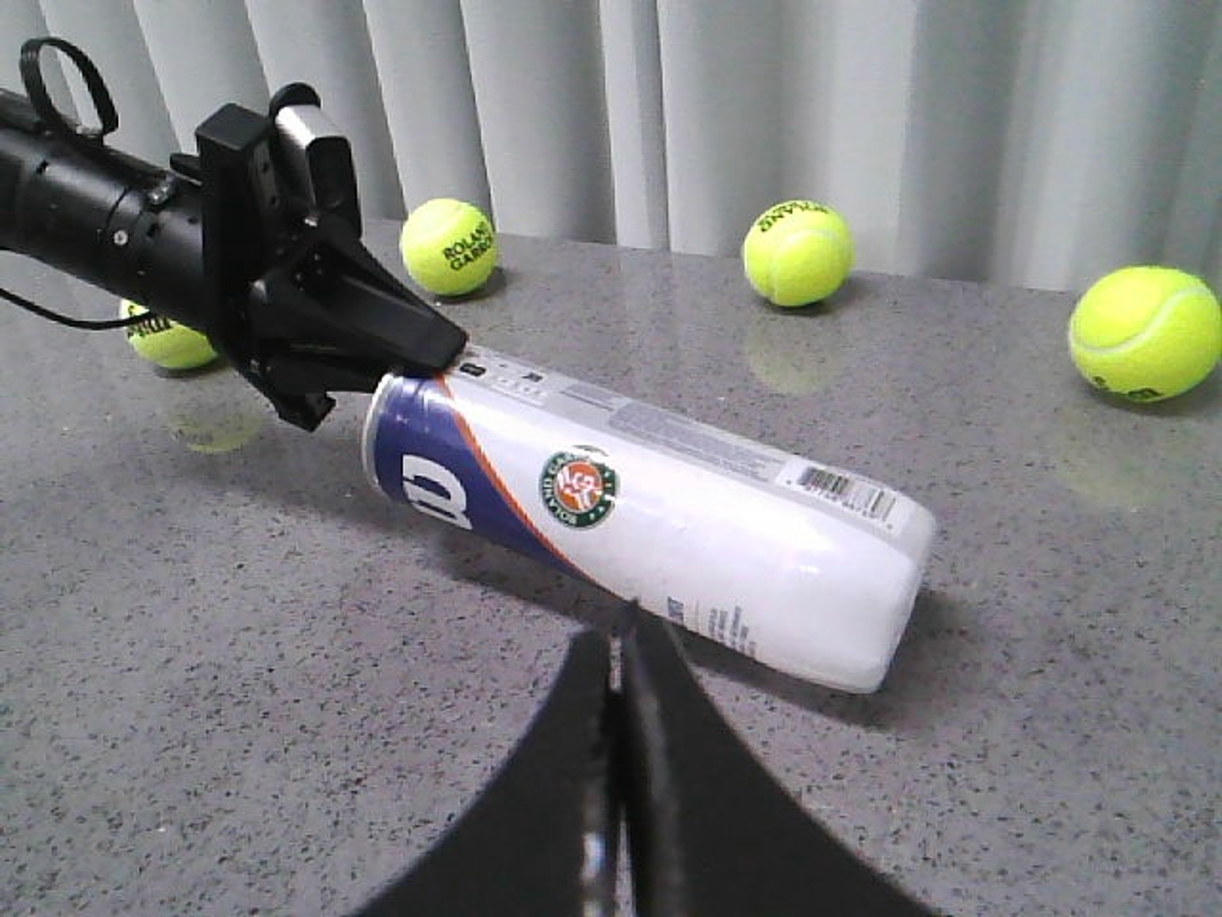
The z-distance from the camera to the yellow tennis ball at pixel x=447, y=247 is 65.0 cm.
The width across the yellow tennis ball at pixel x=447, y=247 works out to 6.6 cm.
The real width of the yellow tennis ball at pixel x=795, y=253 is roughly 7.0 cm.
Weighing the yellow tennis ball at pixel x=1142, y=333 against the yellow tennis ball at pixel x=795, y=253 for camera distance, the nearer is the yellow tennis ball at pixel x=1142, y=333.
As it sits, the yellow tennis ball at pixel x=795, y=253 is 6.1 cm tall.
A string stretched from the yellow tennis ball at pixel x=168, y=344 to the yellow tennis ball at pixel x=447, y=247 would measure 18.9 cm.
